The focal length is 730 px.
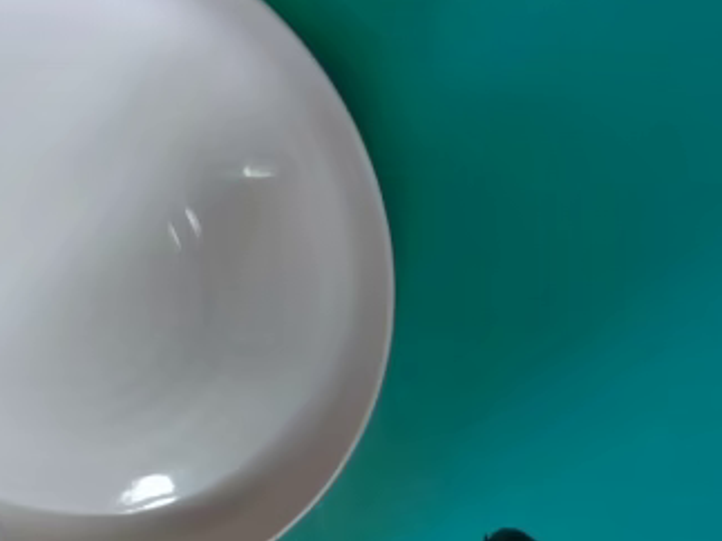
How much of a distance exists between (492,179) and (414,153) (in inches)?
0.81

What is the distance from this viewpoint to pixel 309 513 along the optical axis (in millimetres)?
218

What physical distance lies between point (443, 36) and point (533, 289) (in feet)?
0.22

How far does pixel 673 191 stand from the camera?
0.19m

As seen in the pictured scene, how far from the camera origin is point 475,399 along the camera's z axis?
20.7 centimetres

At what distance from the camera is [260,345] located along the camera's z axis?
7.75 inches

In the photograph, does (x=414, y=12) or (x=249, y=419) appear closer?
(x=414, y=12)

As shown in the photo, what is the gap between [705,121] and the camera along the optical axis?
0.615 feet

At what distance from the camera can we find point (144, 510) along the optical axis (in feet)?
0.69

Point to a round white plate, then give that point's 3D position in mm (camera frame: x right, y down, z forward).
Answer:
(50, 242), at (-83, -8, 185)

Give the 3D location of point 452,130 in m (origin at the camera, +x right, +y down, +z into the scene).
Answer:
(0.022, -0.034, 0.186)

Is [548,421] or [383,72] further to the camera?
[548,421]

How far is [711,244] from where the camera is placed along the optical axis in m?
0.20

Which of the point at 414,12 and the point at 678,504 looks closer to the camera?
the point at 414,12

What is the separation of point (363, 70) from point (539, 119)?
0.04 m

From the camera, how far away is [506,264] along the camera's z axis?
0.644ft

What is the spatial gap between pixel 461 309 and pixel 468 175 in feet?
0.12

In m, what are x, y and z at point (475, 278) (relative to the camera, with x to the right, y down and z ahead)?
(0.029, 0.002, 0.198)
